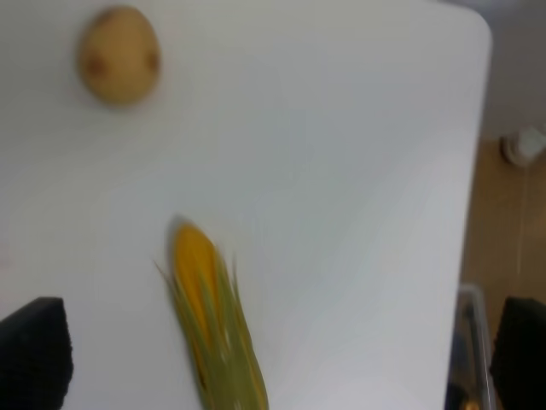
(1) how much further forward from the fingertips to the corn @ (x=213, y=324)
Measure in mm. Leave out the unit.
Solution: 229
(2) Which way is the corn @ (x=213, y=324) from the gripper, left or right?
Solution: left
